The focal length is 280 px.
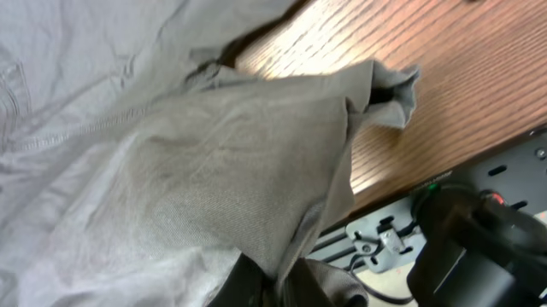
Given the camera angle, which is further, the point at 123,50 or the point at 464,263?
the point at 123,50

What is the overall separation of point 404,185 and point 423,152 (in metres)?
0.047

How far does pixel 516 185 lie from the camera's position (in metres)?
0.268

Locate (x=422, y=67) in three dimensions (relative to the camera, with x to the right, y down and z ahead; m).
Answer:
(0.153, -0.086, 0.278)

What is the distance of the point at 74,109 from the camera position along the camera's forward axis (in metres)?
0.358

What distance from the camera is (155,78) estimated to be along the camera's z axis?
0.334 meters

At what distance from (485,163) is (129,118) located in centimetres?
39.6

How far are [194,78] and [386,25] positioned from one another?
0.216 metres

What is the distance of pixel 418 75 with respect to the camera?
276 millimetres

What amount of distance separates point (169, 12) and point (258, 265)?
1.099 feet

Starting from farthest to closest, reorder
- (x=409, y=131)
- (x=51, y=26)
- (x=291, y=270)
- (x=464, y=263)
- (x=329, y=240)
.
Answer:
(x=51, y=26) > (x=329, y=240) > (x=409, y=131) > (x=464, y=263) > (x=291, y=270)

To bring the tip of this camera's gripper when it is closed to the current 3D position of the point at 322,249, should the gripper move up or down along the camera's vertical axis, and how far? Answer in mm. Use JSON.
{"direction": "down", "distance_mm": 80}

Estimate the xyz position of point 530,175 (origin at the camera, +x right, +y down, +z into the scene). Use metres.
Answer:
(0.247, 0.022, 0.262)

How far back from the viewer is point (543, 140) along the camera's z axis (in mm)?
253

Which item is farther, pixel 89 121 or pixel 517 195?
pixel 89 121

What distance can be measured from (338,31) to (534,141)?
212 mm

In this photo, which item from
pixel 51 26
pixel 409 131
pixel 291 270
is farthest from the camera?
pixel 51 26

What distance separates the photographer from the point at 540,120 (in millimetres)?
266

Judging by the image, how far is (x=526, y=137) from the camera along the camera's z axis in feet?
0.862

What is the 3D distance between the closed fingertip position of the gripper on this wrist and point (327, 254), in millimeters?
256

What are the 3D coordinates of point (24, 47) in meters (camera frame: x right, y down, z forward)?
(-0.325, -0.139, 0.362)

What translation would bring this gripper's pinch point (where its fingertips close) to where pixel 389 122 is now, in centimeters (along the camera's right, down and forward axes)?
(12.2, -6.6, 19.1)

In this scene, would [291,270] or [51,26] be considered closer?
[291,270]

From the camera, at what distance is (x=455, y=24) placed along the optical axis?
10.39 inches

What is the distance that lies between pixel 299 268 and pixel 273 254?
12 mm

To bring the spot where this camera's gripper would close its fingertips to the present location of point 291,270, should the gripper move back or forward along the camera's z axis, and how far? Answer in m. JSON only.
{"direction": "back", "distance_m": 0.026}

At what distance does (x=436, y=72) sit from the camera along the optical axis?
0.277 m
